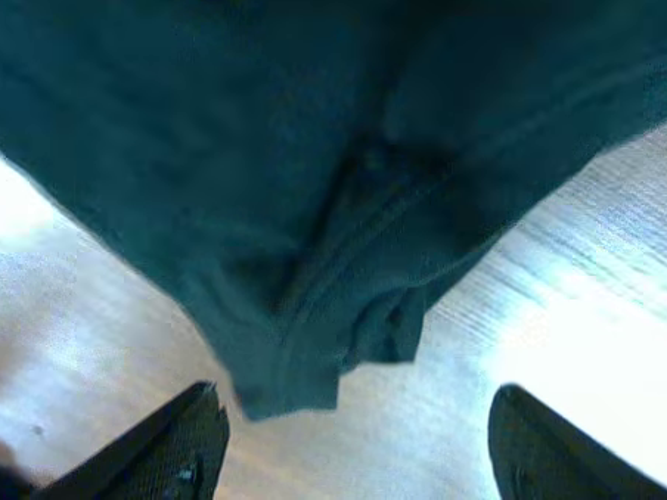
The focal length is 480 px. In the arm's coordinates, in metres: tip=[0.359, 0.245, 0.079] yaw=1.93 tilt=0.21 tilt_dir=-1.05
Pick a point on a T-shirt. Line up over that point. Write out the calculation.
T-shirt: pixel (329, 145)
Going straight down, the gripper lands at: (400, 249)
Error right in the picture ≈ -0.026 m
Error up in the picture ≈ 0.029 m
Picture right, in the arm's axes = (cos(yaw), sin(yaw)) = (cos(1.93), sin(1.93)) = (-0.352, 0.936)
Picture up, in the arm's axes = (-sin(yaw), cos(yaw)) = (-0.936, -0.352)
Move = error right × picture right + error up × picture up = -0.026 × (-0.352, 0.936) + 0.029 × (-0.936, -0.352) = (-0.018, -0.035) m
Goal = tip + move = (0.359, 0.245) + (-0.018, -0.035) = (0.341, 0.210) m
Length of the move = √((-0.018)² + (-0.035)²) = 0.039 m
Lined up before moving (within 0.02 m)? 0.039 ≥ 0.02, so no
